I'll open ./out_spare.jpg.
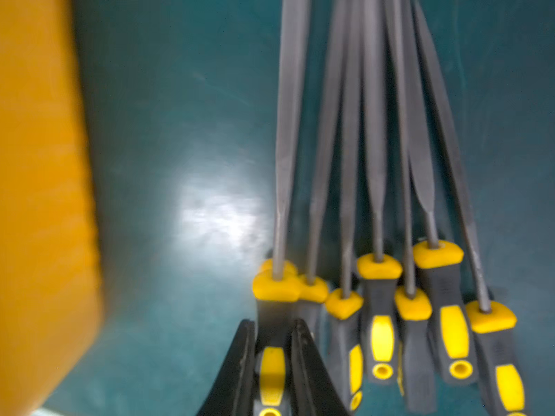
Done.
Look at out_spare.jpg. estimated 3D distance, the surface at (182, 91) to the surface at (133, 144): 3.5 cm.
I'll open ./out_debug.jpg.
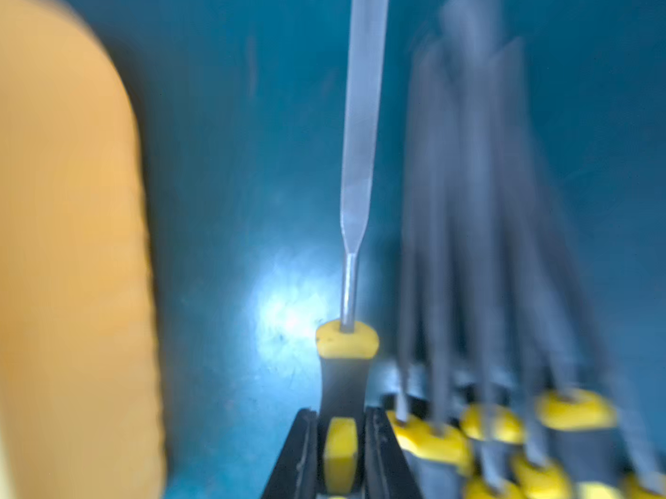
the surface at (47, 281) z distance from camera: 8.5 cm.
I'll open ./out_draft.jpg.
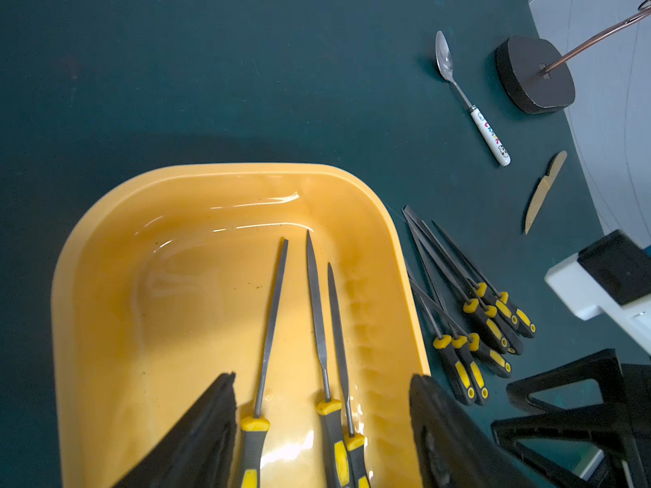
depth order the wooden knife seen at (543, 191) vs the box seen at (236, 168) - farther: The wooden knife.
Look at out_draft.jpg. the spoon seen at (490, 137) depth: 34.8 cm.
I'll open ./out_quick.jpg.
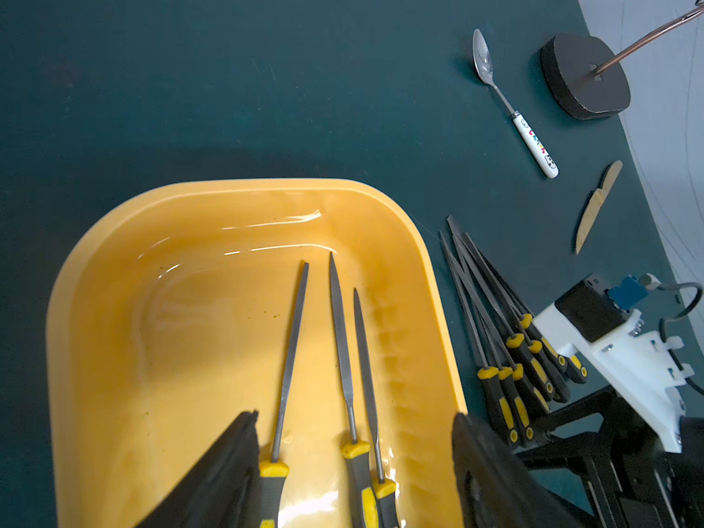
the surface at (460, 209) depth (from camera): 29.0 cm.
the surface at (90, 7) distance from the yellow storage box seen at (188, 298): 17.4 cm.
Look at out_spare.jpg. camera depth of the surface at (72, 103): 9.7 cm.
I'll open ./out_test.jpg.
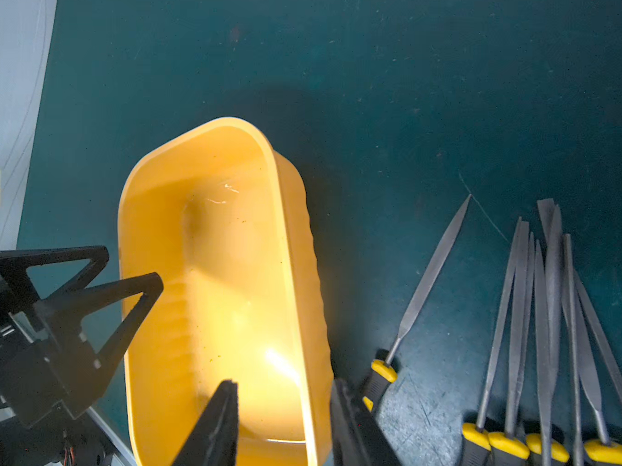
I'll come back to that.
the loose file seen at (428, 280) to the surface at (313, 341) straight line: 8.2 cm.
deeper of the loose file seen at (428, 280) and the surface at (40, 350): The loose file seen at (428, 280).
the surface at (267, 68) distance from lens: 27.8 cm.
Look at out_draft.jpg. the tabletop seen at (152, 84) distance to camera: 18.6 cm.
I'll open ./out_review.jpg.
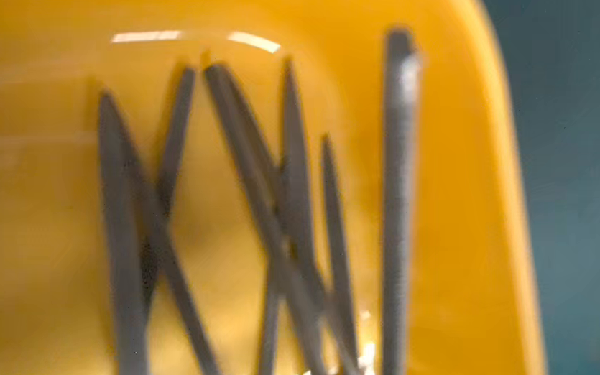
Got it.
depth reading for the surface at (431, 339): 14.2 cm.
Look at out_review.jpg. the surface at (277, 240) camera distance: 14.9 cm.
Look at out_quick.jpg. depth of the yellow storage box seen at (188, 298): 17.6 cm.
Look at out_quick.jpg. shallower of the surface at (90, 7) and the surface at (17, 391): The surface at (17, 391).
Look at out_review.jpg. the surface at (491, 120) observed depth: 10.3 cm.
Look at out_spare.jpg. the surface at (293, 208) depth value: 11.0 cm.
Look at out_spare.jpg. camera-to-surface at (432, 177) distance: 9.2 cm.
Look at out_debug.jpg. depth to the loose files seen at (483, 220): 9.9 cm.
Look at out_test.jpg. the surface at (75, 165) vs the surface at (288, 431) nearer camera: The surface at (288, 431).
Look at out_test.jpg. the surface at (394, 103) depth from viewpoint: 23.3 cm.
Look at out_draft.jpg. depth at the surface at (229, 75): 21.3 cm.
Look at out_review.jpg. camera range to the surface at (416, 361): 15.1 cm.
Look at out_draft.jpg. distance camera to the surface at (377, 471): 19.5 cm.
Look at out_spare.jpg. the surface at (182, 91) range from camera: 9.9 cm.
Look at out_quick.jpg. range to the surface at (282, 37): 24.3 cm.
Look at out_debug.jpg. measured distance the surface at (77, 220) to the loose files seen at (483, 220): 12.4 cm.
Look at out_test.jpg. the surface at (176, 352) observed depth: 27.3 cm.
